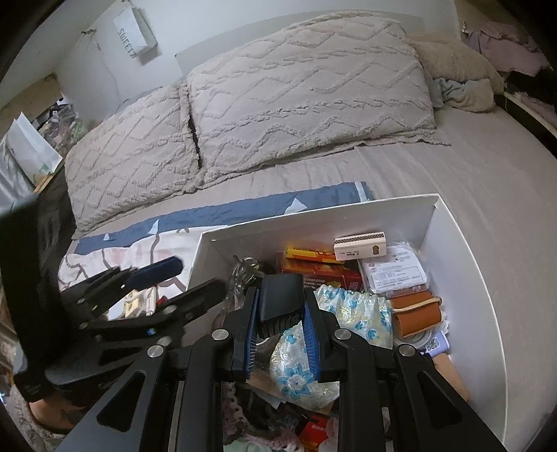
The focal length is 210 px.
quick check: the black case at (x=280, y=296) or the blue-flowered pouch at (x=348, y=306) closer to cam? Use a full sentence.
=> Of the black case at (x=280, y=296) and the blue-flowered pouch at (x=348, y=306), the shallower in depth is the black case.
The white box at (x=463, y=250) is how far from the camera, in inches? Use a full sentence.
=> Measured from the camera, the white box at (x=463, y=250) is 5.5 inches away.
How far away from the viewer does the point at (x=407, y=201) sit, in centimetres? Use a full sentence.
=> From the viewpoint of this photo, the point at (x=407, y=201) is 18.5 centimetres away.
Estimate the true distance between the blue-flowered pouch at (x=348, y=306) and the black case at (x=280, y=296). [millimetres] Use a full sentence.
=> The black case at (x=280, y=296) lies at a distance from the blue-flowered pouch at (x=348, y=306) of about 85 millimetres.
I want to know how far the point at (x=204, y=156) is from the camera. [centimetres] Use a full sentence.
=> From the viewpoint of this photo, the point at (x=204, y=156) is 54.4 centimetres away.
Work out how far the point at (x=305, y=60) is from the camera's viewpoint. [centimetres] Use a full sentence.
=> The range from the camera to the point at (x=305, y=60) is 39.0 centimetres.
